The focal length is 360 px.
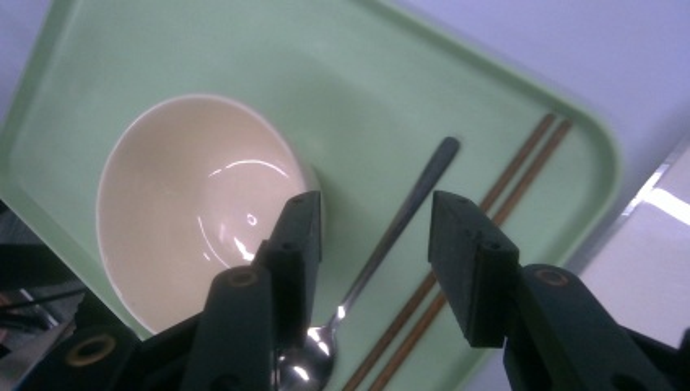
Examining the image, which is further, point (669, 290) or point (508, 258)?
point (669, 290)

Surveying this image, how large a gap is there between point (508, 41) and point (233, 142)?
0.519 feet

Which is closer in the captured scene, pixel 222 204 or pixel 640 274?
pixel 640 274

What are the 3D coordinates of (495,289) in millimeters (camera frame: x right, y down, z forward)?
(31, 19, 72)

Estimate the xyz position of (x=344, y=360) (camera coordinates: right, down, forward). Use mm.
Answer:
(0, 95, 203)

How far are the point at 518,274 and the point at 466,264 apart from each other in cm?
1.1

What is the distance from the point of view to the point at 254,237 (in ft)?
0.712

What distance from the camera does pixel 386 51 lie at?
19.7 centimetres

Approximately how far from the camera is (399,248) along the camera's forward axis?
0.638ft

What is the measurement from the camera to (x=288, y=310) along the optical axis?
77 millimetres

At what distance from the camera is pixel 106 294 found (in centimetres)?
25.0

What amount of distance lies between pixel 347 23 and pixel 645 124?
0.159 meters

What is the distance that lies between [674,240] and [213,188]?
0.241m

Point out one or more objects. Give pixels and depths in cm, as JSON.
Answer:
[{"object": "bowl", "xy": [186, 202], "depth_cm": 21.5}, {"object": "spoon", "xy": [407, 210], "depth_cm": 19.2}, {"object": "chopsticks", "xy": [531, 176], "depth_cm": 17.4}]

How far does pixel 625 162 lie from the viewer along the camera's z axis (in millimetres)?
167

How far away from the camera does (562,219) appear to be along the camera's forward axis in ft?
0.557

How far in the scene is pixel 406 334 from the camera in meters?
0.191

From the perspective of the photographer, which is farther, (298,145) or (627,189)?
(298,145)
